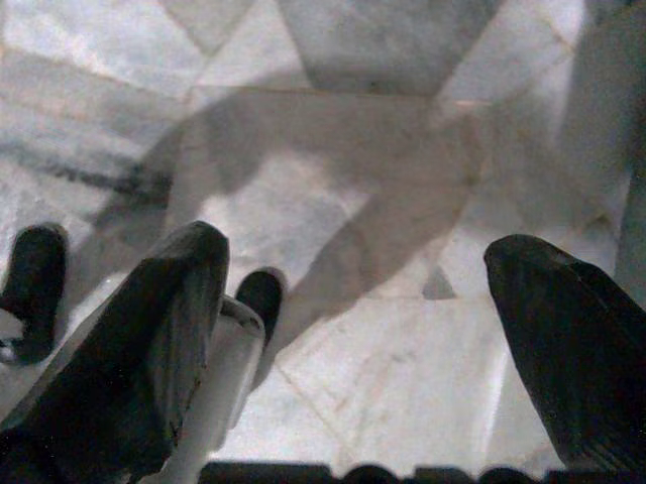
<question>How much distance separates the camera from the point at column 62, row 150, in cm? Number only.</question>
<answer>57.7</answer>
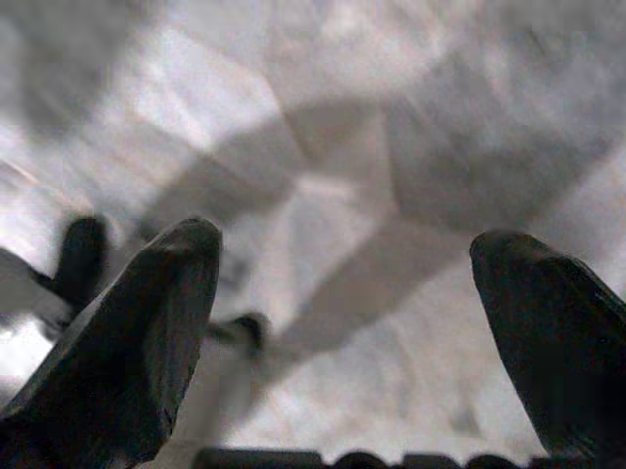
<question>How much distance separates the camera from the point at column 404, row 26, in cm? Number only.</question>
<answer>65.5</answer>
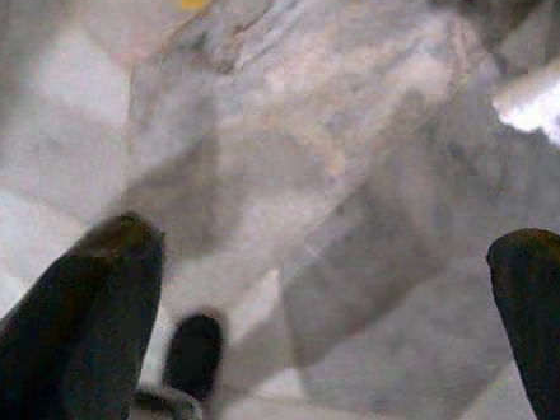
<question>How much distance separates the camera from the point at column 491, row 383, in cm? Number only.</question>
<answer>63.5</answer>
